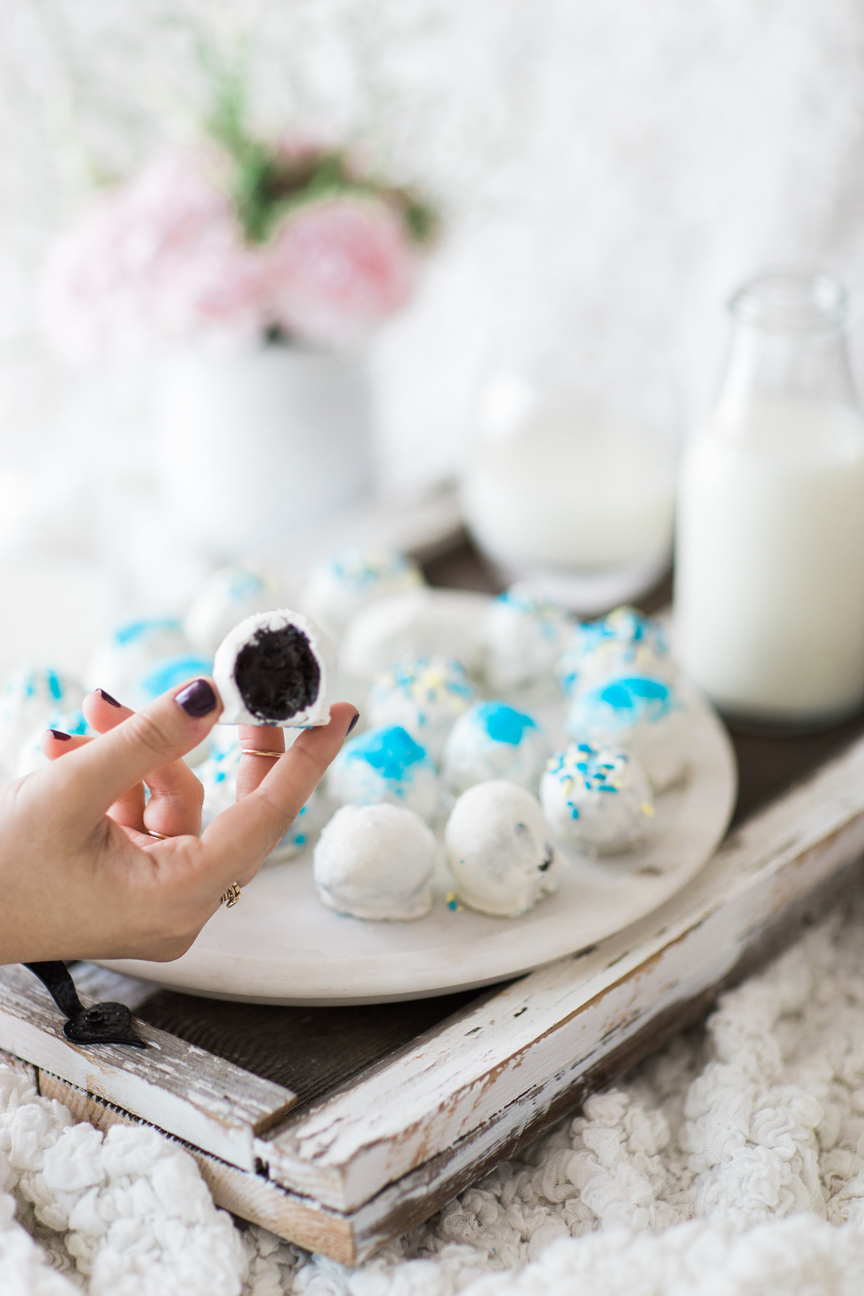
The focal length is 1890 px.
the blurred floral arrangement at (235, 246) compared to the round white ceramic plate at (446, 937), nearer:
The round white ceramic plate.
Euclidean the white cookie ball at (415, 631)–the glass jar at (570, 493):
14 centimeters.
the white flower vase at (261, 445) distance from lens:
94 centimeters.
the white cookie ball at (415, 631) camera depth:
70 centimeters.
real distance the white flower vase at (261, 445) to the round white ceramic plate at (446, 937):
41 centimeters.
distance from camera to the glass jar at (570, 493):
81 centimeters.
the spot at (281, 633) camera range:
51 centimeters.
